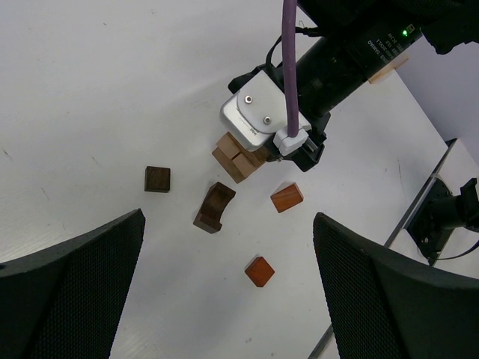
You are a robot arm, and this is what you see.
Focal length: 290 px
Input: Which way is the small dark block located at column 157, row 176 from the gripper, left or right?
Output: left
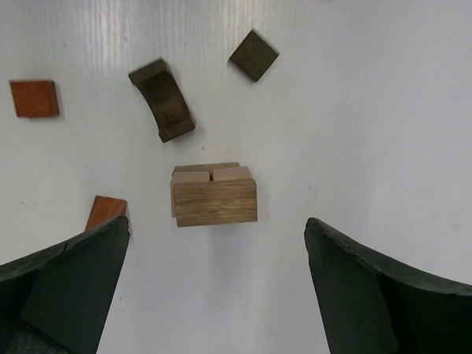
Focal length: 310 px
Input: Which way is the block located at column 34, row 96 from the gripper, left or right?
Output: left
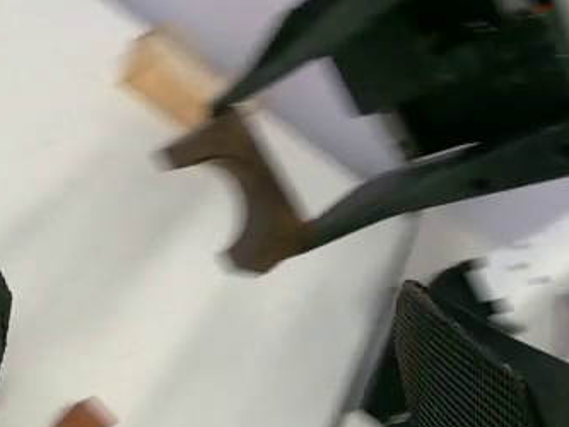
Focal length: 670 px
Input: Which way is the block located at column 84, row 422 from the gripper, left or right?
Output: left
